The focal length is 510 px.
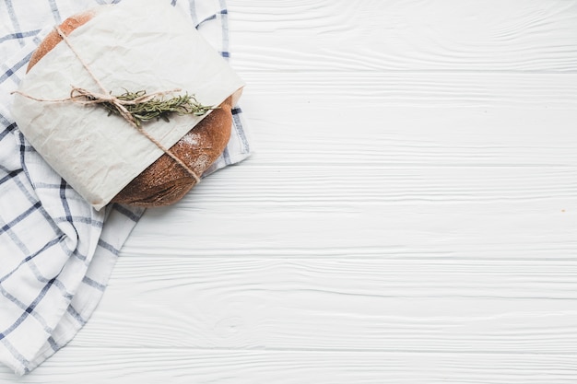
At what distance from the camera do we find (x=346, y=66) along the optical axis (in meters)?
0.95

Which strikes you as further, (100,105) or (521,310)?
(521,310)

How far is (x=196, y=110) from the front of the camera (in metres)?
0.77

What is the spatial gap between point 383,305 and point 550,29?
606 millimetres

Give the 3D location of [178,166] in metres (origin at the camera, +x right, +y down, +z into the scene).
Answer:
(-0.17, -0.04, 0.79)

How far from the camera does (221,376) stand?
0.89 metres

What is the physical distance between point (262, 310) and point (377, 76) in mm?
474

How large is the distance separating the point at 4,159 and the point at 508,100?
894mm

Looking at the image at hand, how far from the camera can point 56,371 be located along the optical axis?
87 centimetres

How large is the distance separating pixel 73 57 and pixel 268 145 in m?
0.35

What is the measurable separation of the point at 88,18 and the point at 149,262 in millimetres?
412

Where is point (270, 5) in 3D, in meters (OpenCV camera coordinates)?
(-0.03, -0.35, 0.96)

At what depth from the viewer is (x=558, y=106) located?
0.95 meters

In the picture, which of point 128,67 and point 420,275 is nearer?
point 128,67

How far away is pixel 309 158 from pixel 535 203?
0.42 metres

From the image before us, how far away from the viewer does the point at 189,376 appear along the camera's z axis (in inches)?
34.8

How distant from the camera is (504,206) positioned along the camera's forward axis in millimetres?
933

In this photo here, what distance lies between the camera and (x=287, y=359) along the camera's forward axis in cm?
90

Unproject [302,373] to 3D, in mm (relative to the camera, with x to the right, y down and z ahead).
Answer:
(25, 315, 891)

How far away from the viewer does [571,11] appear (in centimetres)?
97
